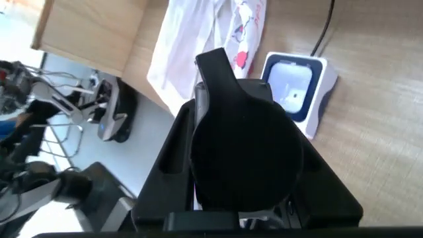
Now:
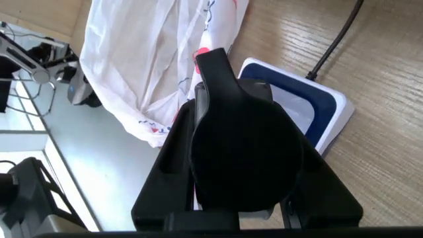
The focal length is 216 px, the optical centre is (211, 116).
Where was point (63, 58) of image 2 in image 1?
[94, 101]
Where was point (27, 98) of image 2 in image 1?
[56, 142]
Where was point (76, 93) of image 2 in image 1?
[106, 130]
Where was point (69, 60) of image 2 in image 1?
[99, 102]
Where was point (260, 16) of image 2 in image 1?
[272, 34]
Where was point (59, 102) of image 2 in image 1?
[88, 141]
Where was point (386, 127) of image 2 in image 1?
[359, 81]
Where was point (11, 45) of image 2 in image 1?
[55, 92]
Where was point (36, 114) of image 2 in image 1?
[64, 156]
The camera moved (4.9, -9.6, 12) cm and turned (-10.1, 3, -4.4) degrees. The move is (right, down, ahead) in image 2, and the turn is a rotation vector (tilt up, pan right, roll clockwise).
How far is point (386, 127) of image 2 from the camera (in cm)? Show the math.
Match in image 1: (359, 81)
Lens distortion: small
Corrected for the turn = (359, 81) rotated by (10.1, -3, 4.4) degrees = (352, 54)
Disparity in y = 54 - 127 = -73 px
Pixels from centre = 54 - 116 = -62 px
Depth = (focal length * move down - pixels from centre * move ahead) / disparity = (216 * (-9.6) - (-62) * 12) / (-73) = (-2073.6 - (-744)) / (-73) = -1329.6 / (-73) = 18.2 cm
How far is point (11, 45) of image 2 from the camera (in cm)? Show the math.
Match in image 1: (55, 92)
Lens distortion: small
Corrected for the turn = (55, 92) rotated by (10.1, -3, 4.4) degrees = (34, 37)
Disparity in x = 34 - 11 = 23 px
Pixels from centre = 34 - 211 = -177 px
Depth = (focal length * move right - pixels from centre * move ahead) / disparity = (216 * 4.9 - (-177) * 12) / 23 = (1058.4 - (-2124)) / 23 = 3182.4 / 23 = 138.4 cm
